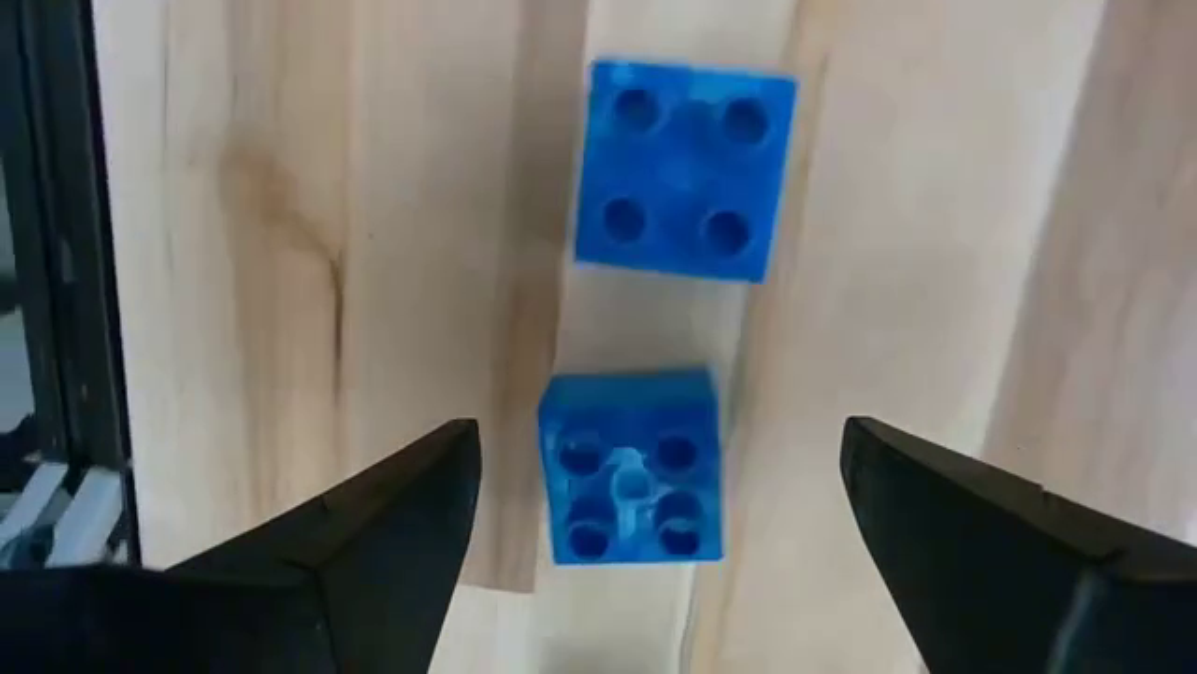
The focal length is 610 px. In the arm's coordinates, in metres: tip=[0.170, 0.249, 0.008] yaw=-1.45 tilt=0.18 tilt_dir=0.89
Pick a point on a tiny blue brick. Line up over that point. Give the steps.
Tiny blue brick: pixel (629, 424)
Going straight down, the gripper lands at: (670, 441)
Offset right in the image ≈ -0.007 m
Offset up in the image ≈ 0.006 m
Image right, in the arm's axes = (cos(yaw), sin(yaw)) = (cos(-1.45), sin(-1.45)) = (0.121, -0.993)
Image up, in the arm's axes = (-sin(yaw), cos(yaw)) = (0.993, 0.121)
Move = offset right · image right + offset up · image up = -0.007 · (0.121, -0.993) + 0.006 · (0.993, 0.121) = (0.005, 0.008) m
Target = tip + move = (0.170, 0.249) + (0.005, 0.008) = (0.175, 0.257) m
Length of the move = √(0.005² + 0.008²) = 0.009 m
Lined up before the move (within 0.02 m)? 0.009 < 0.02, so yes
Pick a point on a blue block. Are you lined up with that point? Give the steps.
Blue block: pixel (687, 124)
Going straight down, the gripper lands at: (670, 441)
Offset right in the image ≈ 0.001 m
Offset up in the image ≈ 0.053 m
Image right, in the arm's axes = (cos(yaw), sin(yaw)) = (cos(-1.45), sin(-1.45)) = (0.121, -0.993)
Image up, in the arm's axes = (-sin(yaw), cos(yaw)) = (0.993, 0.121)
Move = offset right · image right + offset up · image up = 0.001 · (0.121, -0.993) + 0.053 · (0.993, 0.121) = (0.053, 0.005) m
Target = tip + move = (0.170, 0.249) + (0.053, 0.005) = (0.223, 0.254) m
Length of the move = √(0.053² + 0.005²) = 0.053 m
Lined up (within 0.02 m)? 0.053 ≥ 0.02, so no
